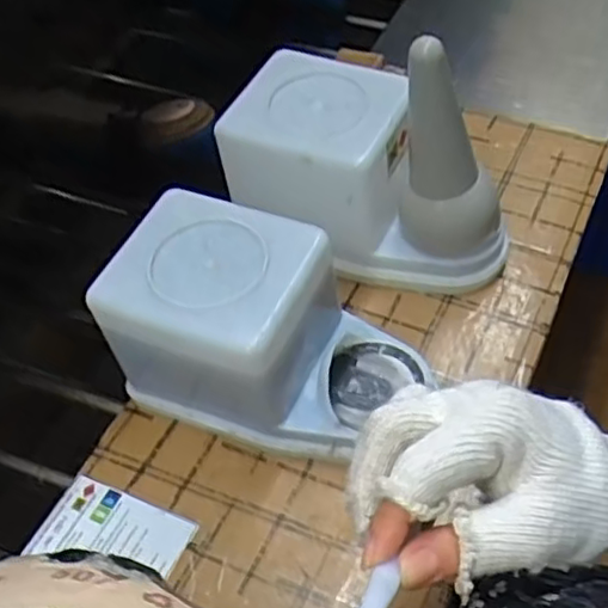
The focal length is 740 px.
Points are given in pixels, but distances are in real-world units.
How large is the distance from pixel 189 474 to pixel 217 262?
0.433 ft

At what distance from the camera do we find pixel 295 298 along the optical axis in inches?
15.84

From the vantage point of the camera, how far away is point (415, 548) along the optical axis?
0.870 feet

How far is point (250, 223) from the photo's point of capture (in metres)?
0.44

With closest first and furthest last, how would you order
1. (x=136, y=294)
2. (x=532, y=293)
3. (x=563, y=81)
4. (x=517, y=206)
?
(x=136, y=294), (x=532, y=293), (x=517, y=206), (x=563, y=81)

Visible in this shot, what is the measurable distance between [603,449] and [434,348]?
0.693 feet

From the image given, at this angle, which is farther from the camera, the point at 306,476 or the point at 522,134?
the point at 522,134

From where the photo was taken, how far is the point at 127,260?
1.392 ft

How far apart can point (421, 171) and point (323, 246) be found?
0.11 meters

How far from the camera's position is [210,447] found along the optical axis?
1.528ft

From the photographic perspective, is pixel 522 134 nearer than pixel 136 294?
No

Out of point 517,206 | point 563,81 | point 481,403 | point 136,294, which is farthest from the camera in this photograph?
point 563,81

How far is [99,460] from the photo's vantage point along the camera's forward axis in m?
0.47

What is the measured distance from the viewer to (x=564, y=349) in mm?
1490

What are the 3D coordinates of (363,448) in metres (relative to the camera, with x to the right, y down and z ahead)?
(0.023, 0.057, 0.289)

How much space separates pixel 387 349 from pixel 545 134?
0.885ft

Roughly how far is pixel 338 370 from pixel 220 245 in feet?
0.35

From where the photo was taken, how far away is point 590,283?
1517 millimetres

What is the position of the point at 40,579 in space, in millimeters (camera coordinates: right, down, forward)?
(-88, 92, 249)

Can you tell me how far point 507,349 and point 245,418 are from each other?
179 millimetres

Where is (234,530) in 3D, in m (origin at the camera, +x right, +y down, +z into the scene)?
(-0.040, 0.131, 0.424)

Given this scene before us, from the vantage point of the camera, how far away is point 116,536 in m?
0.43

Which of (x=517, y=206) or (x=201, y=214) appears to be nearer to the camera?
(x=201, y=214)
